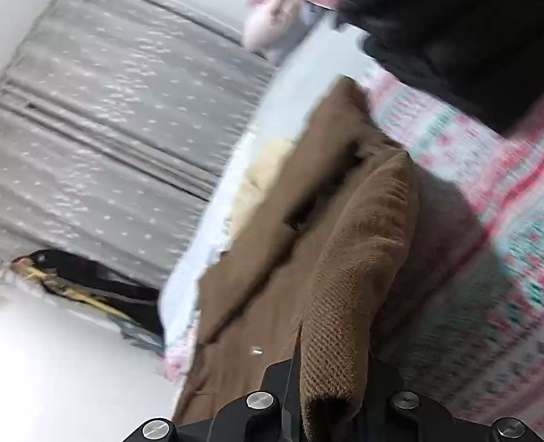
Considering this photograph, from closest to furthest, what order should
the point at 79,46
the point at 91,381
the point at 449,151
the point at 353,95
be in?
the point at 449,151, the point at 353,95, the point at 91,381, the point at 79,46

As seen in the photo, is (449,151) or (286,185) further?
(286,185)

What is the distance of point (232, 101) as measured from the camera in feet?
8.782

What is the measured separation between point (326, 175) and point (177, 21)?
110.05 inches

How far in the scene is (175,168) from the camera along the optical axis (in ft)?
8.362

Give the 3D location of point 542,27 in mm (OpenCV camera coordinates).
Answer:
(193, -155, 168)

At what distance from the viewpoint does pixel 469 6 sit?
185 millimetres

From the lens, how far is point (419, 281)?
9.83 inches

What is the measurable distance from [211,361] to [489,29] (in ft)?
2.007

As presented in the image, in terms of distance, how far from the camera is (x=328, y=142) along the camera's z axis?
1.397 ft

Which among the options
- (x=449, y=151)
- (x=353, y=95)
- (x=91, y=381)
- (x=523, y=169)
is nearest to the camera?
(x=523, y=169)

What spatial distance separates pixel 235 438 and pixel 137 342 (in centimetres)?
269.4

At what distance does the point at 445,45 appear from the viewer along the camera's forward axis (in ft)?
0.654

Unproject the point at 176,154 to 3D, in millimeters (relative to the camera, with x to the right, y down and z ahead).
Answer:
(-749, -514, 2551)

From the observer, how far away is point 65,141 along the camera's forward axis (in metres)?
2.266

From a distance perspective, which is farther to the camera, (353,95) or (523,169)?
(353,95)

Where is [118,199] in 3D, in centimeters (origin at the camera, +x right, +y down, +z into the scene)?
(-117.2, -17.7, 241.9)

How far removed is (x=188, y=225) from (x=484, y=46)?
99.63 inches

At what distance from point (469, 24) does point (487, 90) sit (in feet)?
0.174

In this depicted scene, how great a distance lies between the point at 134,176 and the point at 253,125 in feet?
4.270

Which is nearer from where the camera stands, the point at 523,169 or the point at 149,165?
the point at 523,169

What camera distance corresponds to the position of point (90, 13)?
224.4 cm

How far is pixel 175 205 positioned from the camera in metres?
2.553
